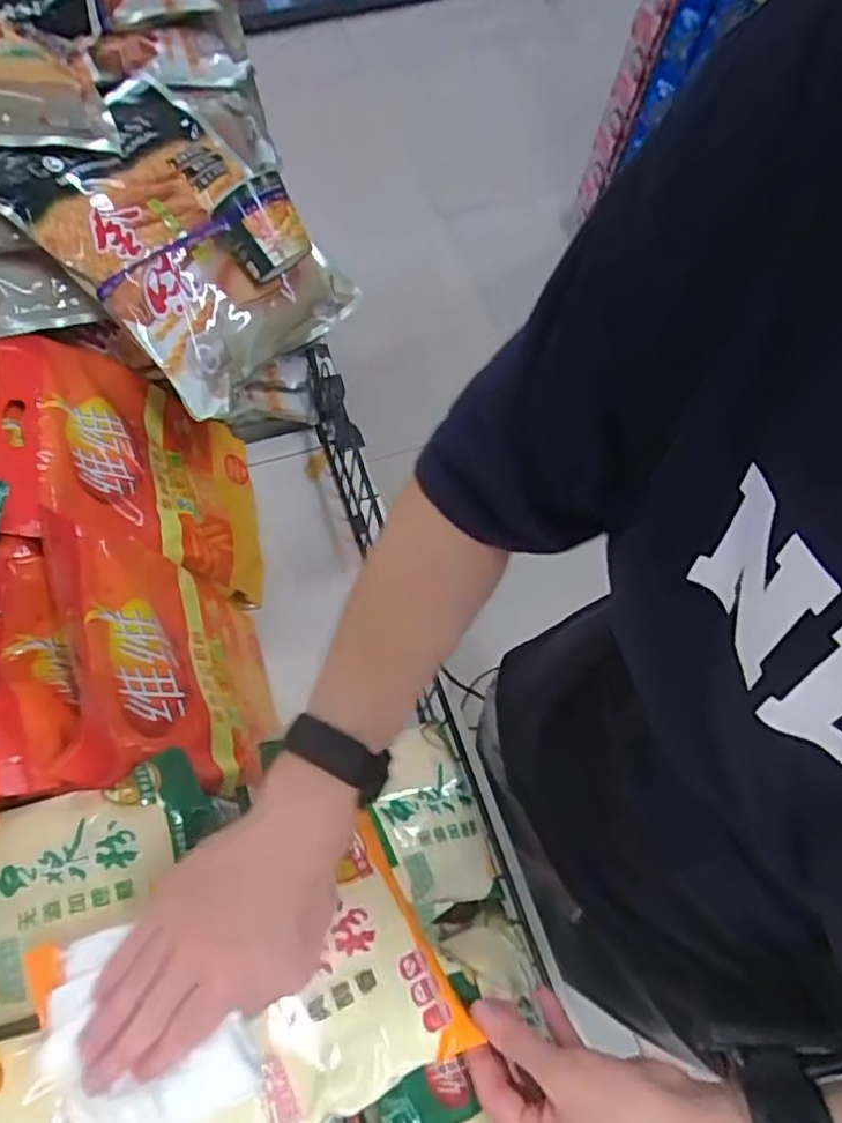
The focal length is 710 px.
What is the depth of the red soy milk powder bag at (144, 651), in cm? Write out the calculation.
Endpoints: (91, 525), (91, 787)
Actual size: about 24.6 cm
Size in the image = 787 - 525 = 262 px
Distance from the camera = focal length * actual size / size in the image = 710 * 24.6 / 262 = 66.7 cm
